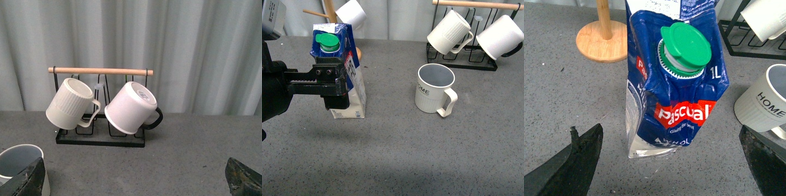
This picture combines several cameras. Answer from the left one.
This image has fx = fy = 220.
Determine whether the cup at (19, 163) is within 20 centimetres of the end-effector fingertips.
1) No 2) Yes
1

